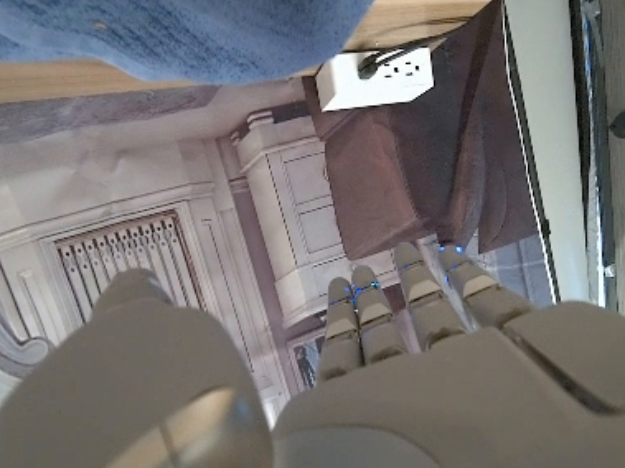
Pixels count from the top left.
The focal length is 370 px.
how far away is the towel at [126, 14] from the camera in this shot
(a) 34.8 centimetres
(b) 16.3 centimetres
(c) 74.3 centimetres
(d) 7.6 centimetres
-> (b)
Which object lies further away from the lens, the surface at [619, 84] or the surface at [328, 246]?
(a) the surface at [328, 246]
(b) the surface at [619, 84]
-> (b)
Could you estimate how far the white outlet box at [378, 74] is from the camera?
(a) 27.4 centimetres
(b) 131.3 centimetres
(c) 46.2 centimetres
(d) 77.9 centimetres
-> (c)
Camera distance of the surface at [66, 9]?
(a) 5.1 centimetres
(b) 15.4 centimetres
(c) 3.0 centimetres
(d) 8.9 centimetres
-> (b)
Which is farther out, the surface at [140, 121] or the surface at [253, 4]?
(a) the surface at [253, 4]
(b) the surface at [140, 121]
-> (b)
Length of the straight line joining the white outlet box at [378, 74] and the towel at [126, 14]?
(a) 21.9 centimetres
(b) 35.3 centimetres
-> (b)
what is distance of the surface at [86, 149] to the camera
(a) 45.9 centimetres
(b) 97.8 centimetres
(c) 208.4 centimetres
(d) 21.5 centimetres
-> (a)
